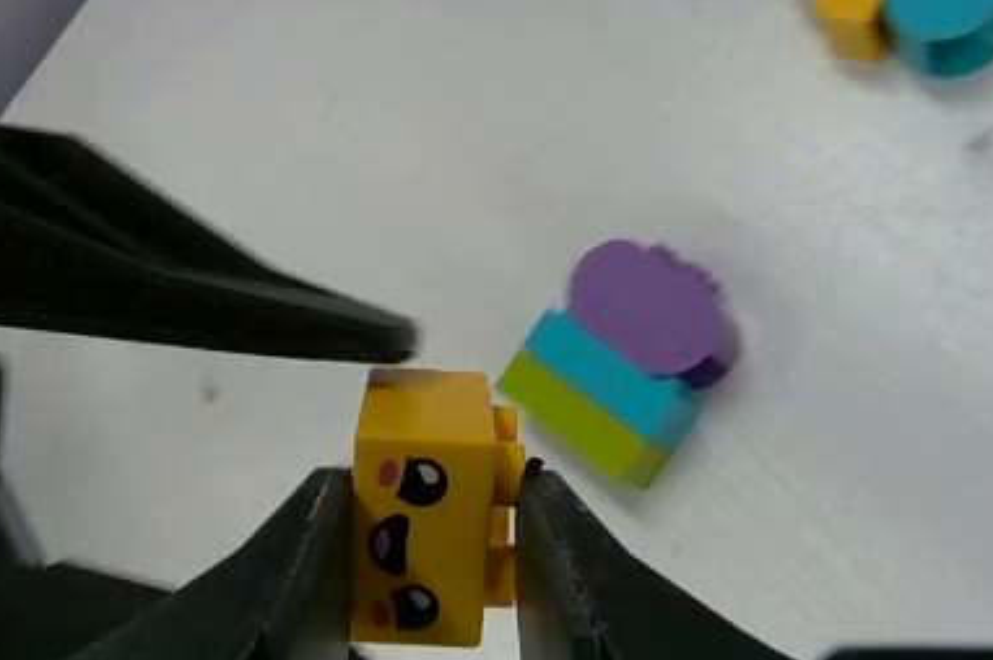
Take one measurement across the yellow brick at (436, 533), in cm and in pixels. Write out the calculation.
Physical size ≈ 4.2 cm
Edge pixels: (434, 646), (439, 373)
Apparent size = √((439 - 434)² + (646 - 373)²) = 273 px
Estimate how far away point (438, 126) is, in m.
0.480
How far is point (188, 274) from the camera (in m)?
0.141
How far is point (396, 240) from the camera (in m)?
0.477
